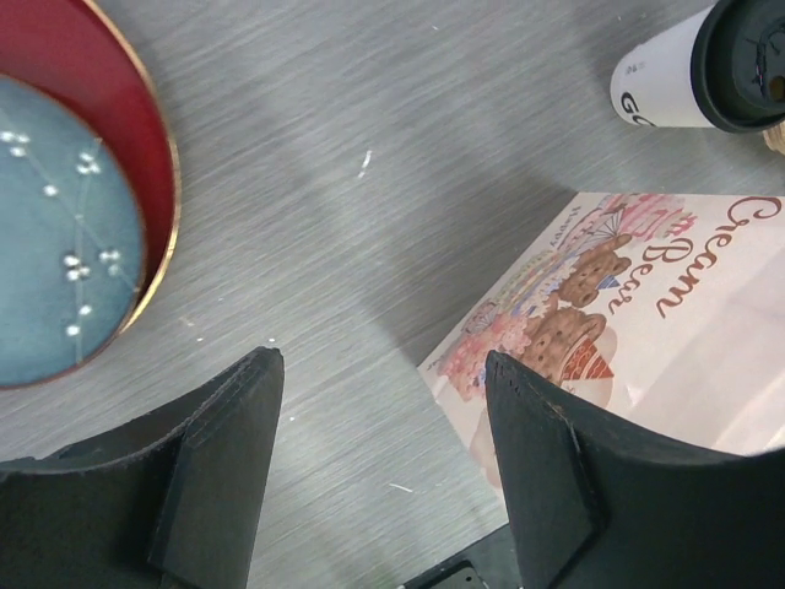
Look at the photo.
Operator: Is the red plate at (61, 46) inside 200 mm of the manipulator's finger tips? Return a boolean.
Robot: false
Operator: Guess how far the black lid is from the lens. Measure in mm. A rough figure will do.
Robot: 274
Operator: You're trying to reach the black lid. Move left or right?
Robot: right
